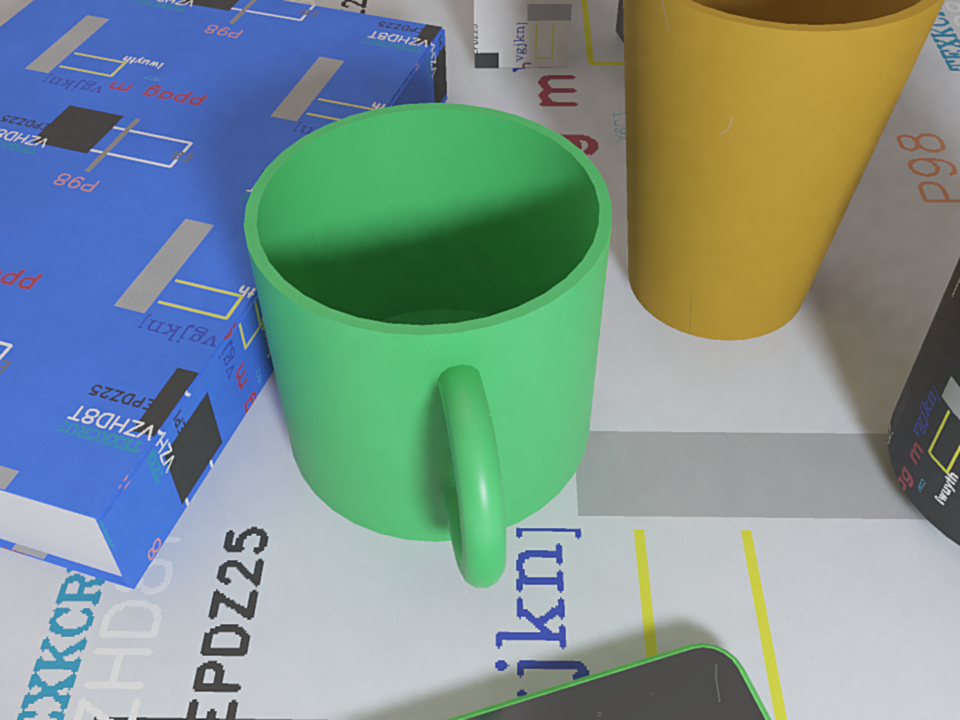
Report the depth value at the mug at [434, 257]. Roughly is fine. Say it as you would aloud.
thirteen inches
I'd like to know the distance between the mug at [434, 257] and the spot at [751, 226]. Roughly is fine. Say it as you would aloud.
four inches
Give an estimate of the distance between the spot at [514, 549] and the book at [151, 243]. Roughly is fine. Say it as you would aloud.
six inches
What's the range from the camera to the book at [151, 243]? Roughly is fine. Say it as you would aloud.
thirteen inches
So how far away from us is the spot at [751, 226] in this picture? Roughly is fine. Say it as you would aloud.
twelve inches
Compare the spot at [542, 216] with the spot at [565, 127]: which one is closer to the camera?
the spot at [542, 216]
